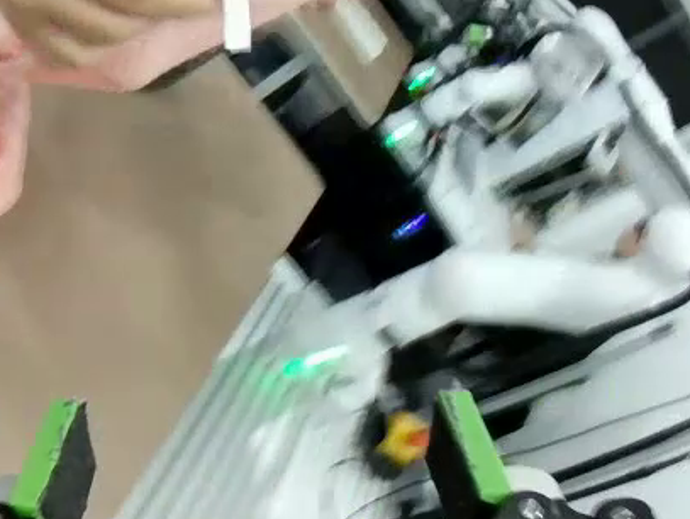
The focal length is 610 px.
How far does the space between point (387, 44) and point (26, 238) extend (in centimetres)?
218.5

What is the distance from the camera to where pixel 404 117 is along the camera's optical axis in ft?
6.616

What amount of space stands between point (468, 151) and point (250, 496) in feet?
6.784

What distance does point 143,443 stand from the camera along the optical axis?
23.16 inches

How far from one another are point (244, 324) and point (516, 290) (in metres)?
0.449

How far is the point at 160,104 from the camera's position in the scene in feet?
2.813

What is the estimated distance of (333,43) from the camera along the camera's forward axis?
1973mm

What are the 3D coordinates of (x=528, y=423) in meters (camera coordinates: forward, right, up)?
(2.807, 0.891, -0.781)

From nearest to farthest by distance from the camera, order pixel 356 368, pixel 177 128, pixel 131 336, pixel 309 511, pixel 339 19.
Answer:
pixel 131 336, pixel 177 128, pixel 309 511, pixel 356 368, pixel 339 19

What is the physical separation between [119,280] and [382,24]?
2296 millimetres

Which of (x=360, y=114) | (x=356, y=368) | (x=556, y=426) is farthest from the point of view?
(x=556, y=426)

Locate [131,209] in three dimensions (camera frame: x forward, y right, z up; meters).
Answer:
(0.722, -0.262, 0.061)

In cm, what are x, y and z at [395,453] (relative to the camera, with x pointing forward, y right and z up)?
(113.8, 10.3, -37.0)

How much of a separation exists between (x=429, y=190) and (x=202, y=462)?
135.1cm

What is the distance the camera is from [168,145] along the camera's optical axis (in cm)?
83.6

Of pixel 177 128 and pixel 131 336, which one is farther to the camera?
pixel 177 128

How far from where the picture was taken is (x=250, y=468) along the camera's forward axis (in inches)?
35.02

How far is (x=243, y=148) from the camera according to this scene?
0.997 m

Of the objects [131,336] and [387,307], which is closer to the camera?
[131,336]

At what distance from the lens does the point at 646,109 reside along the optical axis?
0.991 metres

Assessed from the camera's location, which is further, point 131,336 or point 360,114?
point 360,114

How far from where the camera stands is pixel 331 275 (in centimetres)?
255.8

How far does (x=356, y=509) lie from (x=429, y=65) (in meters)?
2.145
